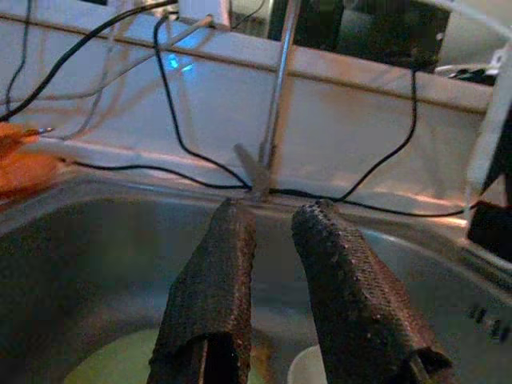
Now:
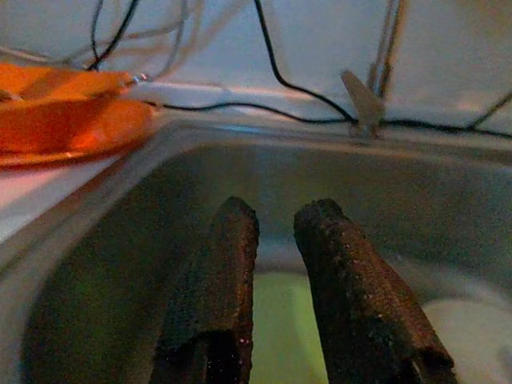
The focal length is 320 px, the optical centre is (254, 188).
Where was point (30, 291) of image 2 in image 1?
out of view
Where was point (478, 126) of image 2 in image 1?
[346, 198]
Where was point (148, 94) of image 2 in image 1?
[59, 151]
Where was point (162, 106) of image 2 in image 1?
[72, 163]
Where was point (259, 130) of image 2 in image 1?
[162, 188]
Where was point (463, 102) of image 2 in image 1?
[335, 179]
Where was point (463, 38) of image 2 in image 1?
[330, 130]
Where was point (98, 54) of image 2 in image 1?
[11, 108]
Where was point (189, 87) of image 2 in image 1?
[101, 148]
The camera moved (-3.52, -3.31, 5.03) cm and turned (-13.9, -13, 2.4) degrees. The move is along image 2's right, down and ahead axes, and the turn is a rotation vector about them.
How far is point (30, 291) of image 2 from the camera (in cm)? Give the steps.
Match in image 1: out of view, so can't triangulate
Depth by eye ≈ 16.3 cm
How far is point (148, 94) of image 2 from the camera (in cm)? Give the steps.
Match in image 1: (59, 151)
Lens distortion: small
Without the rotation = (59, 151) rotated by (13.9, 13, -2.4) degrees = (138, 83)
Shift in y = 83 - 94 = -11 px
Pixels from centre = 83 - 188 = -105 px
Depth = (focal length * move down - pixels from centre * move ahead) / shift = (320 * (-3.31) - (-105) * 5.03) / (-11) = (-1059.2 - (-528.15)) / (-11) = -531.05 / (-11) = 48.3 cm
